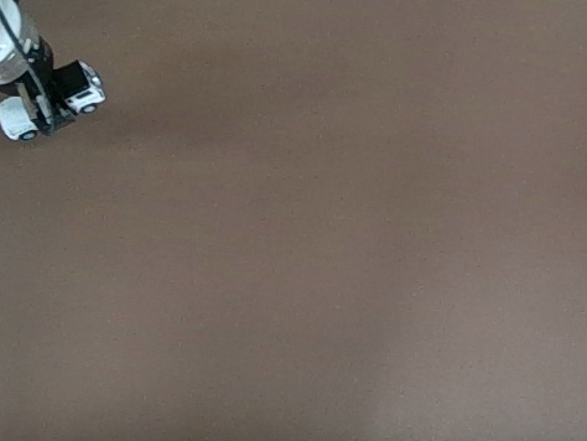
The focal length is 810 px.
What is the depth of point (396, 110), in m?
1.131
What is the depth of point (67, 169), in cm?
110.2
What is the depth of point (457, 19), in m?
1.180
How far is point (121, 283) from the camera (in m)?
1.053
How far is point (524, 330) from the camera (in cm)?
103.5
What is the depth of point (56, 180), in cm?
110.0
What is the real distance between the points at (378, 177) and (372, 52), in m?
0.189
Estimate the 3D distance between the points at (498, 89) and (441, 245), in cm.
24.3
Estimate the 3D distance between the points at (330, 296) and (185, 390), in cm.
21.6
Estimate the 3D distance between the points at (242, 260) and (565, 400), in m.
0.446
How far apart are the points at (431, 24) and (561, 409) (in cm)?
55.5
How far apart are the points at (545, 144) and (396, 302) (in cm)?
30.3
